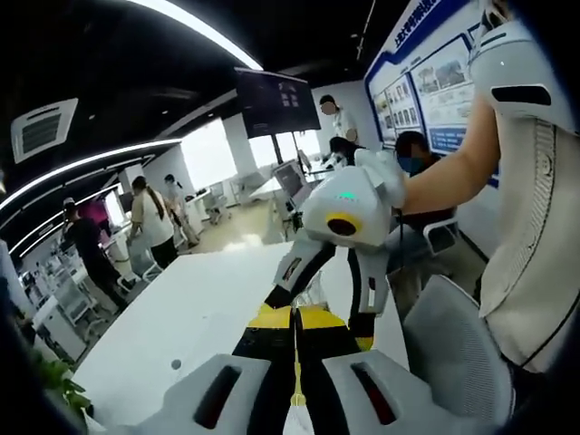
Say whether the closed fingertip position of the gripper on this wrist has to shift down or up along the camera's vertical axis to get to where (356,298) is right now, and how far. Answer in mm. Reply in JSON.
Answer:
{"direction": "down", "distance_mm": 24}

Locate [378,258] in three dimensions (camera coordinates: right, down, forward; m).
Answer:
(0.080, 0.039, 0.165)

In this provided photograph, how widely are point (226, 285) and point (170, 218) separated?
6.358 ft

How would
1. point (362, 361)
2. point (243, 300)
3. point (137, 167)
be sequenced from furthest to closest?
point (137, 167), point (243, 300), point (362, 361)

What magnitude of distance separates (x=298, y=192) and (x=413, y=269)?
123.4 cm

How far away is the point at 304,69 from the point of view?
119.46 inches

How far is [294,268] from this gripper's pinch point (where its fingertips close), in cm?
5.5

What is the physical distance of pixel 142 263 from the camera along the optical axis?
1669 mm

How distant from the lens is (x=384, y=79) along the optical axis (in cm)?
233.4

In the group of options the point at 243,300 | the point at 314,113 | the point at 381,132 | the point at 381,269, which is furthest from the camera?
the point at 381,132

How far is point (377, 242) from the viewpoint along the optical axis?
0.491 feet

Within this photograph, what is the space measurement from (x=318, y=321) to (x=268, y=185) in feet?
8.79

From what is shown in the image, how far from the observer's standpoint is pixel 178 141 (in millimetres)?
4802

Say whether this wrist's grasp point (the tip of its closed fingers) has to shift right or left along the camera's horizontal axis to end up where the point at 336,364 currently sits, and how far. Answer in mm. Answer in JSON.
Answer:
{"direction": "right", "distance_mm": 17}

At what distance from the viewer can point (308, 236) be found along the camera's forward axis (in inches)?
7.26

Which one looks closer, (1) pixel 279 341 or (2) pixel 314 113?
(1) pixel 279 341

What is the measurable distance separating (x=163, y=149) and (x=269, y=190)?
5133 mm

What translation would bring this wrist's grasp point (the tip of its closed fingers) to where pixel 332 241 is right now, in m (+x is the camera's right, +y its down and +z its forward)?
(0.038, -0.028, 0.052)

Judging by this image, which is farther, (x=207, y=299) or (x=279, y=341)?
(x=207, y=299)

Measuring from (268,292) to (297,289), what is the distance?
0.49 meters

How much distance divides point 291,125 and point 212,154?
480.6 centimetres

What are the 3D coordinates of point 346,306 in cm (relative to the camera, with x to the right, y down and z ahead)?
(14.5, 24.4, 47.1)

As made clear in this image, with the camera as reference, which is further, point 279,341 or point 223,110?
point 223,110

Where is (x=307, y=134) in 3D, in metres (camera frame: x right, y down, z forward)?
(0.342, -2.016, 4.360)

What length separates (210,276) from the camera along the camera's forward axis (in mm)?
796

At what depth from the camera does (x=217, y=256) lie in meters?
0.98

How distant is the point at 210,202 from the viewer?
14.921ft
